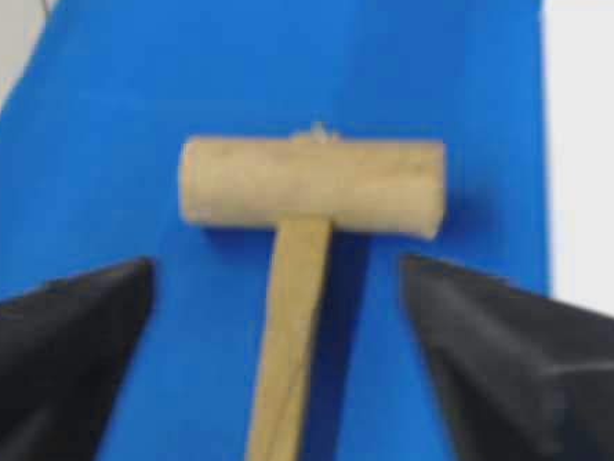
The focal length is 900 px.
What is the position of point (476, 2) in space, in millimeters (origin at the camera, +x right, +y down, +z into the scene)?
(94, -127, 500)

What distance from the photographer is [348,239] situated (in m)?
0.41

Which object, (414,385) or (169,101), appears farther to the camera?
(169,101)

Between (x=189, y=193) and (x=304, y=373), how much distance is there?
106 millimetres

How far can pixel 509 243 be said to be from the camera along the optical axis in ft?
1.31

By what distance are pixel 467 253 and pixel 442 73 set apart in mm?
116

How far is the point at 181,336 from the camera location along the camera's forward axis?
39.0 centimetres

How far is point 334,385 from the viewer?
1.201ft

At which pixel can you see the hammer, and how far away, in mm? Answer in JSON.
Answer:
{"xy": [315, 187], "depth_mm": 379}

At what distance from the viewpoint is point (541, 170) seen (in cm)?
42.2

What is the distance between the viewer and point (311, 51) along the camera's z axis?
0.49 metres

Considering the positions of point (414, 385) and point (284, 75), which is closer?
point (414, 385)

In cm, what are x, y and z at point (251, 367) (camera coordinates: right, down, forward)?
(-2.3, 5.7, 37.5)

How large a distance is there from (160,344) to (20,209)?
121 millimetres

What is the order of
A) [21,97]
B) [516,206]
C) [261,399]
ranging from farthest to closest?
[21,97], [516,206], [261,399]

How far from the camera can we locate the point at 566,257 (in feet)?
1.28

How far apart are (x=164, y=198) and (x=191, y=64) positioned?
0.322ft

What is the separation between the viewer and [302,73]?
1.586 feet
